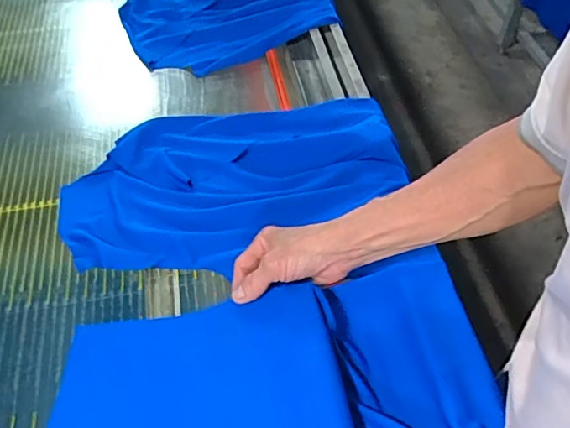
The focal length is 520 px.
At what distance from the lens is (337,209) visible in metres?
0.62

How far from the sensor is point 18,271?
58.3 centimetres

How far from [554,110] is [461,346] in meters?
0.23

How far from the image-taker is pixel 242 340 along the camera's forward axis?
51.4cm

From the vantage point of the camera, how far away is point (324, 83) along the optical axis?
0.78 m

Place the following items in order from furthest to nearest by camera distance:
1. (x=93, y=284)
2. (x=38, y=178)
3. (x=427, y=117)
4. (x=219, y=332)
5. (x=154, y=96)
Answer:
(x=427, y=117)
(x=154, y=96)
(x=38, y=178)
(x=93, y=284)
(x=219, y=332)

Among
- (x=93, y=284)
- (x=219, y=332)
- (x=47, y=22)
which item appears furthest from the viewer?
(x=47, y=22)

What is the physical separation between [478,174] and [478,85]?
1.65m

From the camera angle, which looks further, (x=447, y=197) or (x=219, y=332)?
(x=219, y=332)

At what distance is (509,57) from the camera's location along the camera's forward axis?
200.5 cm

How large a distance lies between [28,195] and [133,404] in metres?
0.32

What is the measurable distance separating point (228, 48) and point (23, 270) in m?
0.45

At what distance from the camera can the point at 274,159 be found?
0.66m

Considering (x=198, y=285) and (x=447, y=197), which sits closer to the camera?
(x=447, y=197)

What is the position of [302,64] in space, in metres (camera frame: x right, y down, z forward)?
(0.027, -0.230, 0.799)

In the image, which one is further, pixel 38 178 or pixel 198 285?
pixel 38 178

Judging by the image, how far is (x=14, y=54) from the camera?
0.83m

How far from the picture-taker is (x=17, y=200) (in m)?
0.65

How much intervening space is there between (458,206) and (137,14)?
654mm

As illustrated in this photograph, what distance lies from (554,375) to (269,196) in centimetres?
37.5

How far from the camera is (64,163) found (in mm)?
695

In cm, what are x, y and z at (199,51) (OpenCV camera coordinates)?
(-13.5, -25.7, 81.9)

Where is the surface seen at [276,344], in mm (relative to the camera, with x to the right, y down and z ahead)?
(-8, 125, 509)
